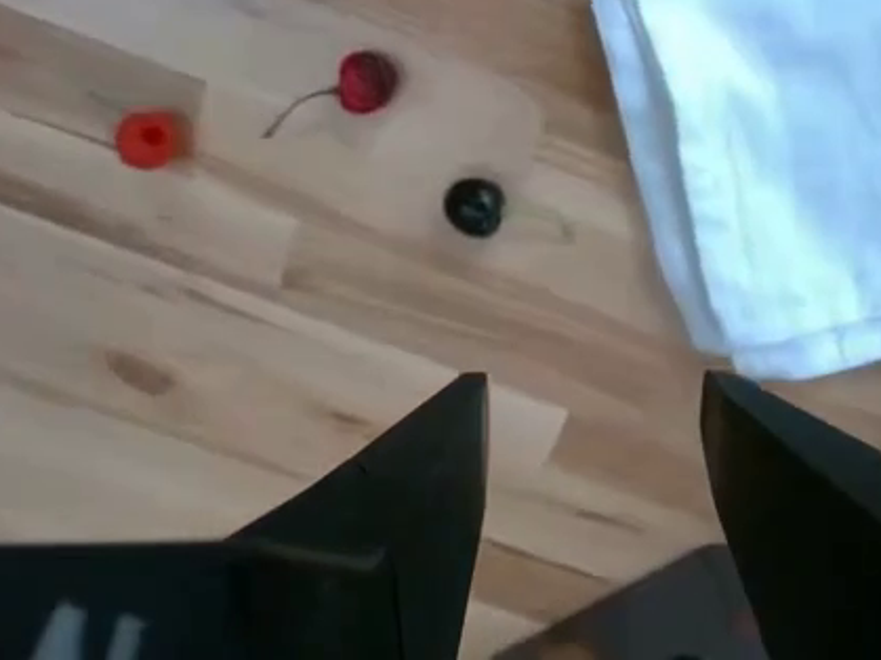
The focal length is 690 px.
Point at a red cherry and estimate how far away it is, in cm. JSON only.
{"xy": [369, 72], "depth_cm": 25.8}
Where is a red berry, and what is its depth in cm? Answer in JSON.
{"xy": [150, 135], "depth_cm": 27.6}
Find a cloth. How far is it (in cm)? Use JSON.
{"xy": [785, 9], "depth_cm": 23.7}
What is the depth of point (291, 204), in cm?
29.6
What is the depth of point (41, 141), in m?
0.295
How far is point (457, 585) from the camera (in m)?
0.083
